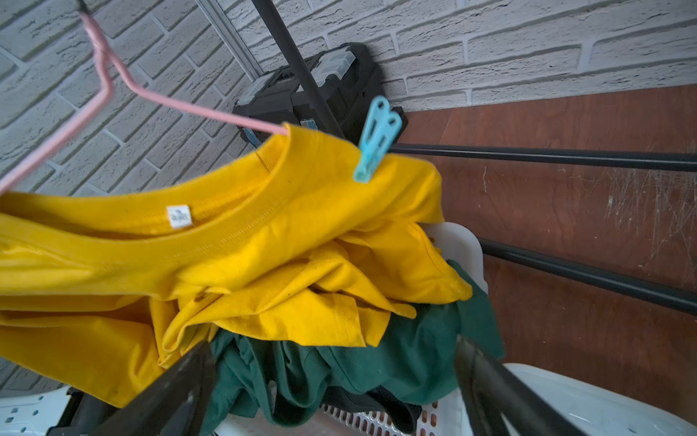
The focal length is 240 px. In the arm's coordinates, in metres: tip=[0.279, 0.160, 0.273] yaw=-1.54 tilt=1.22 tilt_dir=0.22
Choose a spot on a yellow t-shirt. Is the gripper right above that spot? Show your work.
Yellow t-shirt: at (303, 255)
Where the gripper would land: (432, 403)
Error right in the image ~ -0.067 m
Error up in the image ~ 0.093 m
Image right, in the arm's axes = (cos(yaw), sin(yaw)) = (cos(-1.54), sin(-1.54)) = (0.031, -1.000)
Image up, in the arm's axes = (-sin(yaw), cos(yaw)) = (1.000, 0.031)
Move = error right * image right + error up * image up = -0.067 * (0.031, -1.000) + 0.093 * (1.000, 0.031) = (0.091, 0.070) m
Target = tip + move = (0.279, 0.160) + (0.091, 0.070) = (0.370, 0.230) m
Length of the move = sqrt(0.091**2 + 0.070**2) = 0.115 m
Lined up (within 0.02 m)? 0.115 >= 0.02, so no
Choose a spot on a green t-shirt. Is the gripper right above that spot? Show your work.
Green t-shirt: at (407, 365)
Where the gripper would land: (432, 403)
Error right in the image ~ -0.010 m
Error up in the image ~ 0.023 m
Image right, in the arm's axes = (cos(yaw), sin(yaw)) = (cos(-1.54), sin(-1.54)) = (0.031, -1.000)
Image up, in the arm's axes = (-sin(yaw), cos(yaw)) = (1.000, 0.031)
Move = error right * image right + error up * image up = -0.010 * (0.031, -1.000) + 0.023 * (1.000, 0.031) = (0.023, 0.011) m
Target = tip + move = (0.279, 0.160) + (0.023, 0.011) = (0.302, 0.171) m
Length of the move = sqrt(0.023**2 + 0.011**2) = 0.025 m
Lined up (within 0.02 m)? 0.025 >= 0.02, so no
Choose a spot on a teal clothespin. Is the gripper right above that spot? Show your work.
Teal clothespin: at (378, 124)
Where the gripper would land: (432, 403)
Error right in the image ~ 0.031 m (as if seen from straight overhead; perspective puts the point's pixel left of the landing spot)
Error up in the image ~ 0.129 m
Image right, in the arm's axes = (cos(yaw), sin(yaw)) = (cos(-1.54), sin(-1.54)) = (0.031, -1.000)
Image up, in the arm's axes = (-sin(yaw), cos(yaw)) = (1.000, 0.031)
Move = error right * image right + error up * image up = 0.031 * (0.031, -1.000) + 0.129 * (1.000, 0.031) = (0.130, -0.027) m
Target = tip + move = (0.279, 0.160) + (0.130, -0.027) = (0.409, 0.133) m
Length of the move = sqrt(0.130**2 + (-0.027)**2) = 0.133 m
Lined up (within 0.02 m)? 0.133 >= 0.02, so no
